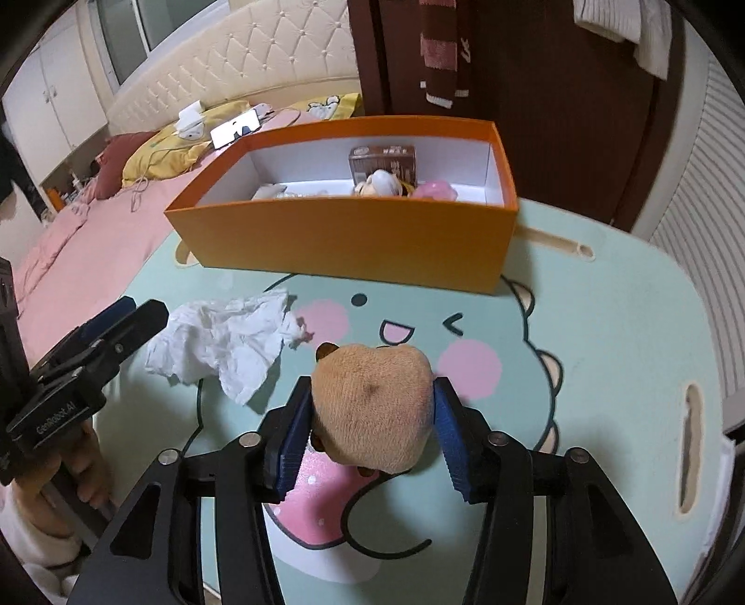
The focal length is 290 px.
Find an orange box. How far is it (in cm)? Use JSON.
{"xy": [399, 240], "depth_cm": 15.7}
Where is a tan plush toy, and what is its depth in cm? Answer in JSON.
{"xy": [371, 395], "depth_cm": 9.9}
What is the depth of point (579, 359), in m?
0.139
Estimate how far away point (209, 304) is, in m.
0.192
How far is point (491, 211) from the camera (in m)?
0.123
